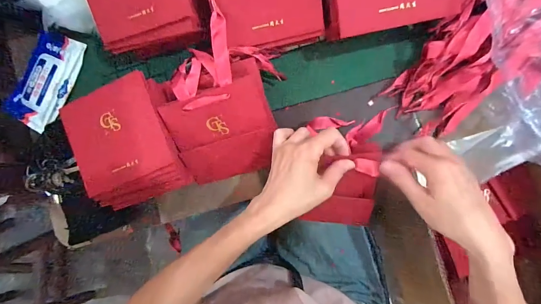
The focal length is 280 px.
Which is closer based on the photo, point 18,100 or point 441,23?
point 441,23

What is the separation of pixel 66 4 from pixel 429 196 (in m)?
0.560

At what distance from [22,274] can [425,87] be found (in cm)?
122.5

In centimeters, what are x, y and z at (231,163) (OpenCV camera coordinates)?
(-5.9, 1.7, 41.6)

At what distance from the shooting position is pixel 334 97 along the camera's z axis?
413 millimetres

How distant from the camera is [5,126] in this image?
49.2 cm

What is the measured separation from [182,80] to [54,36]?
270mm

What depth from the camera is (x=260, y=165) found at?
0.421 metres

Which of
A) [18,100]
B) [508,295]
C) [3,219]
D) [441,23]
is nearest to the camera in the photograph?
[508,295]

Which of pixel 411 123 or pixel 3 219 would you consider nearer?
pixel 411 123

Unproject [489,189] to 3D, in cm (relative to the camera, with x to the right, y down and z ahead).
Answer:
(51.5, 8.7, 68.5)

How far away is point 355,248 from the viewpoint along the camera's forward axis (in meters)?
0.456

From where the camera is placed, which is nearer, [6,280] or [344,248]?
[344,248]

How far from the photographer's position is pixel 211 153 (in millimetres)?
401

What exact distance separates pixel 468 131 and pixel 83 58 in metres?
0.605

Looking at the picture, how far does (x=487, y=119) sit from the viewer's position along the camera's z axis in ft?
1.225

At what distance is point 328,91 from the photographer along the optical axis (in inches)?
16.34

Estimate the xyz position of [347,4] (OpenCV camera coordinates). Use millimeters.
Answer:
(93, -181, 337)

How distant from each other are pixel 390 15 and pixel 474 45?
0.329ft

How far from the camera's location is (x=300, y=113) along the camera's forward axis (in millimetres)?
418

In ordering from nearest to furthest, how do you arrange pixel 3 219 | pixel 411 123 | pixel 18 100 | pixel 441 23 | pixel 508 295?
1. pixel 508 295
2. pixel 441 23
3. pixel 411 123
4. pixel 18 100
5. pixel 3 219

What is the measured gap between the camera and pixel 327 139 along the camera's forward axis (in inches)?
12.50

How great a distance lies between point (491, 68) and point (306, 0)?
0.242 metres
